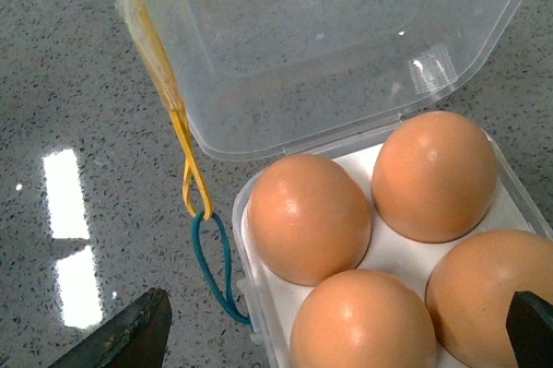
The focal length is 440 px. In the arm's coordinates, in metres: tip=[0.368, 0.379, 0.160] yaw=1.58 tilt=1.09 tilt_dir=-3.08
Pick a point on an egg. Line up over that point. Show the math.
Egg: pixel (363, 348)
Where the gripper would land: (331, 326)
Gap right in the picture: about 0.008 m
Gap up in the picture: about -0.006 m
Picture right, in the arm's axes = (cos(yaw), sin(yaw)) = (cos(1.58), sin(1.58)) = (-0.009, 1.000)
Picture up, in the arm's axes = (-sin(yaw), cos(yaw)) = (-1.000, -0.009)
Move = gap right * picture right + gap up * picture up = 0.008 * (-0.009, 1.000) + (-0.006) * (-1.000, -0.009) = (0.006, 0.008) m
New position = tip + move = (0.368, 0.379) + (0.006, 0.008) = (0.374, 0.387) m
Length of the move = sqrt(0.006^2 + 0.008^2) = 0.010 m
Lined up before moving (within 0.02 m)? 0.010 < 0.02, so yes
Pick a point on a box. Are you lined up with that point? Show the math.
Box: pixel (400, 254)
Where the gripper would land: (331, 326)
Gap right in the picture: about 0.023 m
Gap up in the picture: about 0.031 m
Picture right, in the arm's axes = (cos(yaw), sin(yaw)) = (cos(1.58), sin(1.58)) = (-0.009, 1.000)
Picture up, in the arm's axes = (-sin(yaw), cos(yaw)) = (-1.000, -0.009)
Move = gap right * picture right + gap up * picture up = 0.023 * (-0.009, 1.000) + 0.031 * (-1.000, -0.009) = (-0.031, 0.023) m
New position = tip + move = (0.368, 0.379) + (-0.031, 0.023) = (0.337, 0.402) m
Length of the move = sqrt((-0.031)^2 + 0.023^2) = 0.039 m
Lined up (within 0.02 m)? 0.039 >= 0.02, so no
